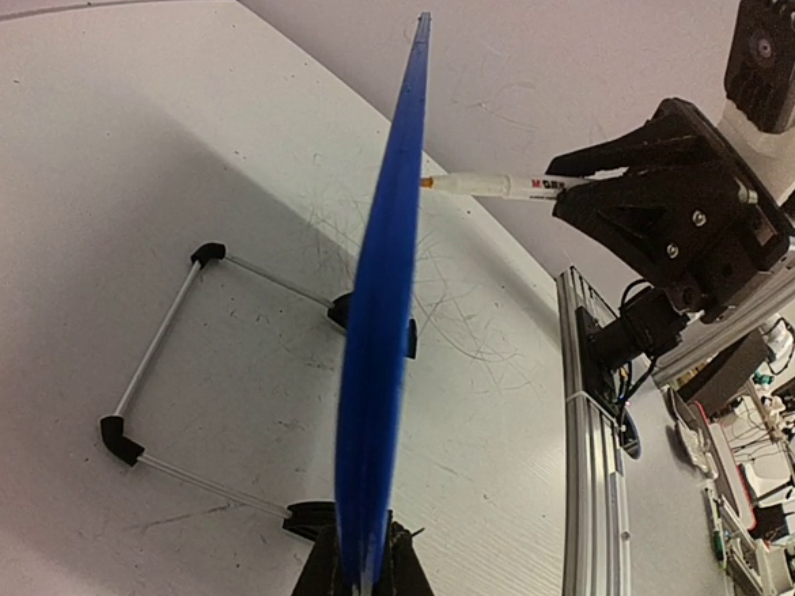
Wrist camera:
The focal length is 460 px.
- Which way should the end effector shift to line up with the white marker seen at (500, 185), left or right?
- right
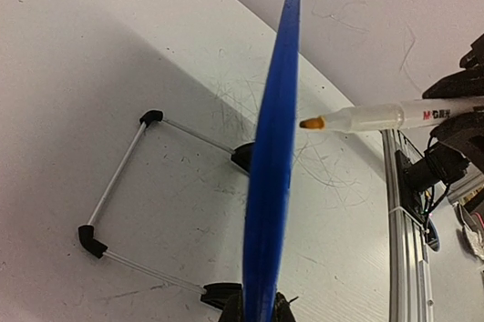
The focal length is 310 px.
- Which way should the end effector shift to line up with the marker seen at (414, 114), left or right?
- right
